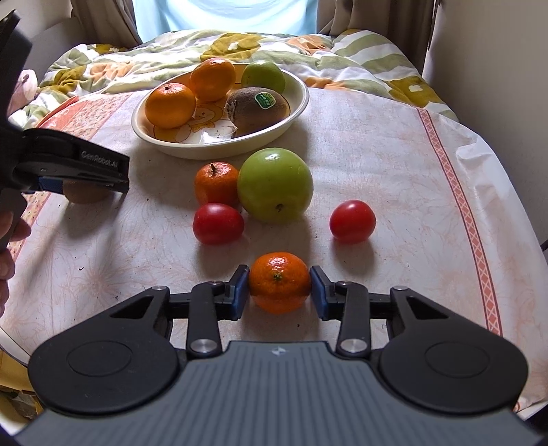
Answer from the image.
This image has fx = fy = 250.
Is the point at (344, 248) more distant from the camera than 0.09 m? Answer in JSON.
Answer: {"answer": true}
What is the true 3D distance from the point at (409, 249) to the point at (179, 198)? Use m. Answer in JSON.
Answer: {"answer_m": 0.194}
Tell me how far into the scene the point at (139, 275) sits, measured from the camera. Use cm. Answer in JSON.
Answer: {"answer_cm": 16.4}
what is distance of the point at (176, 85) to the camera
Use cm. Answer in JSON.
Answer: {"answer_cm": 24.3}
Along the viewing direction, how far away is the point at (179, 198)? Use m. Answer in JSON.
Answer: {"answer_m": 0.208}
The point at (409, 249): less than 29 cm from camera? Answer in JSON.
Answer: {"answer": true}
